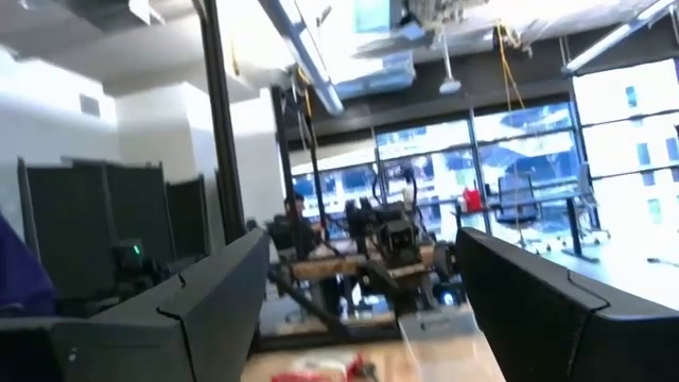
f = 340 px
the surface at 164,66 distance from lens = 390.1 cm.
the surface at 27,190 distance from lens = 245.8 cm.
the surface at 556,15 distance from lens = 390.7 cm.
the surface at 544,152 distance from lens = 454.0 cm.
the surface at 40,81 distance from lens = 329.7 cm.
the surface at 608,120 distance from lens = 438.6 cm.
